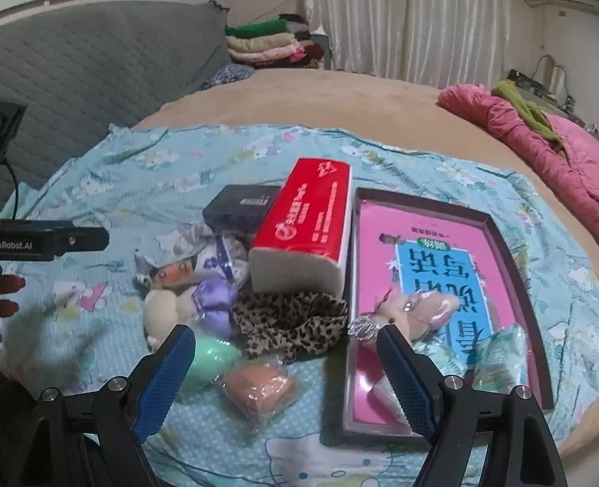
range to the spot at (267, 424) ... 6.8 inches
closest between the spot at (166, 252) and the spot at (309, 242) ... the spot at (309, 242)
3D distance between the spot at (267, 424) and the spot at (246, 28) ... 83.6 inches
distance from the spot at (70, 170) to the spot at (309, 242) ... 25.2 inches
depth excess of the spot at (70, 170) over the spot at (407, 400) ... 14.9 inches
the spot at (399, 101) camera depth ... 37.2 inches
